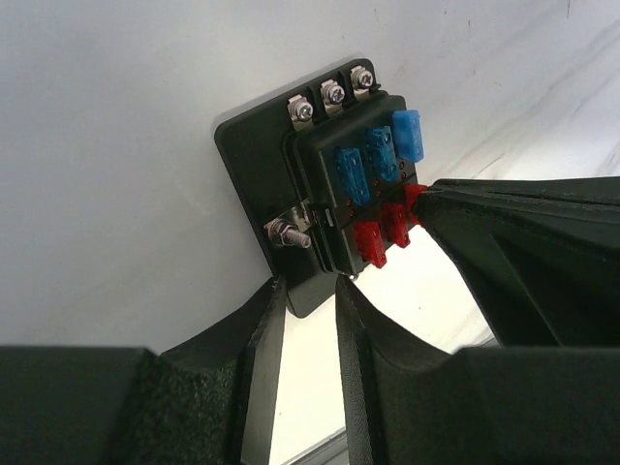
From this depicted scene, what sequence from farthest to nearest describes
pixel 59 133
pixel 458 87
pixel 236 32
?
1. pixel 458 87
2. pixel 236 32
3. pixel 59 133

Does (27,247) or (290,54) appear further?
(290,54)

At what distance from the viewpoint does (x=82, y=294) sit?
10.8cm

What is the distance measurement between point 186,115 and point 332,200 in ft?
0.18

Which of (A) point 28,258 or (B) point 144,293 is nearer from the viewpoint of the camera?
(A) point 28,258

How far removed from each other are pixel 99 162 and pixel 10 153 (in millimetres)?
19

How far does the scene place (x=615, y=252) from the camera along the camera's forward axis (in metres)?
0.08

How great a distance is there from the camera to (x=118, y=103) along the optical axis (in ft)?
0.33

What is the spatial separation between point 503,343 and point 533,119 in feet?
0.59

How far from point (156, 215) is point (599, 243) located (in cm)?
11.6

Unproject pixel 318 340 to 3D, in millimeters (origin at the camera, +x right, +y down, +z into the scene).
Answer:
(4, 49, 175)

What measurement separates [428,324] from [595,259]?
0.515 feet

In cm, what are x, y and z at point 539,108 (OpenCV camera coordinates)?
(15.3, -8.4, 25.0)

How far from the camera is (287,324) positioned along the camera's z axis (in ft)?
0.53

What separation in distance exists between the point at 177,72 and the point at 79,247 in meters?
0.06

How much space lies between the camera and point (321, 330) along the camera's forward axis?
174mm

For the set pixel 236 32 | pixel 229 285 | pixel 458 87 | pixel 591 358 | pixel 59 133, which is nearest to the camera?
pixel 591 358

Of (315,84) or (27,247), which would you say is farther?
(315,84)

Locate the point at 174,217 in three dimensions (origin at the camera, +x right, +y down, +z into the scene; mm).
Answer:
(-42, -5, 118)

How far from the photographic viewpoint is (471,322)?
0.27m

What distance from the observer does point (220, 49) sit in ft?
0.37

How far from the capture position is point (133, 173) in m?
0.11

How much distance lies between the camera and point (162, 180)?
0.371 ft
